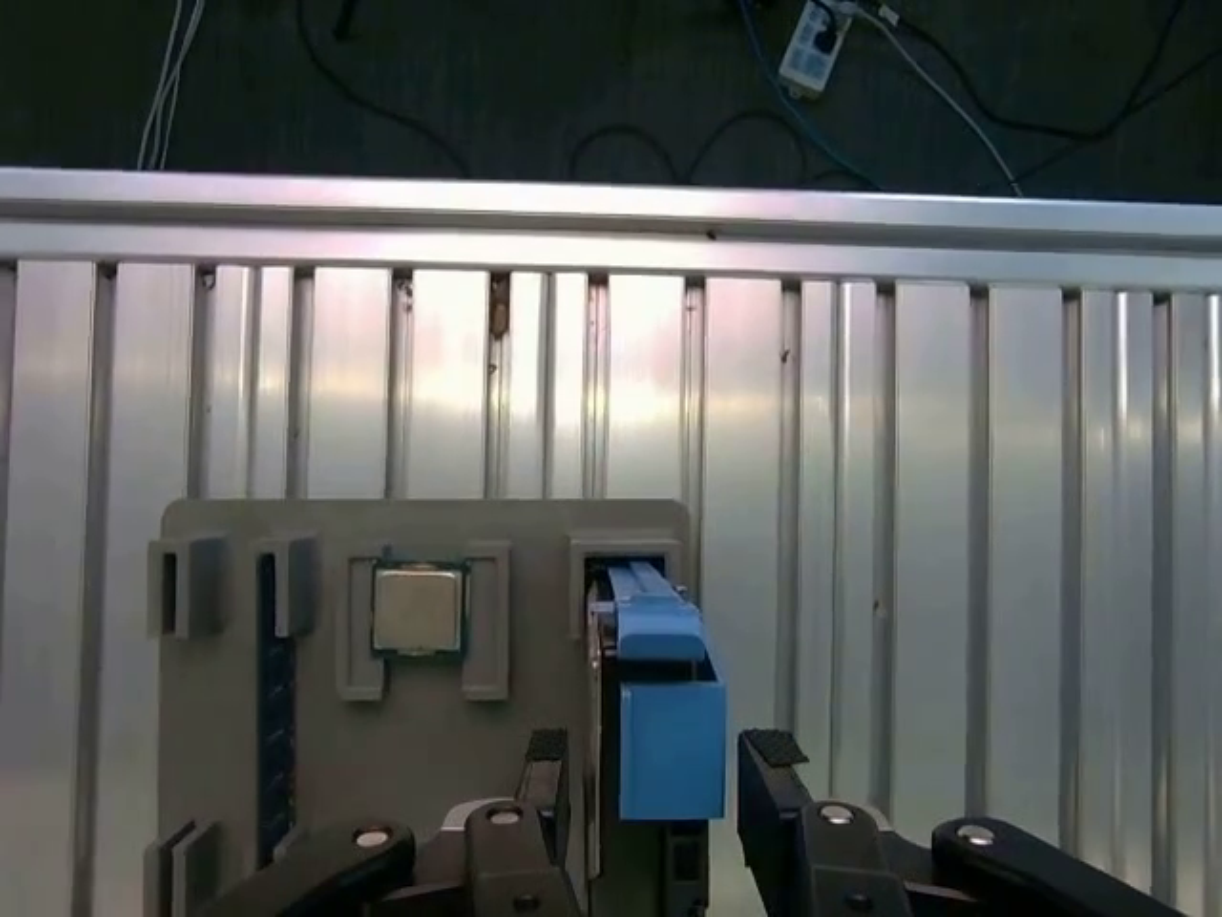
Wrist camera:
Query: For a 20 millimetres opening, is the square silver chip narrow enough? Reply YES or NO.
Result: NO
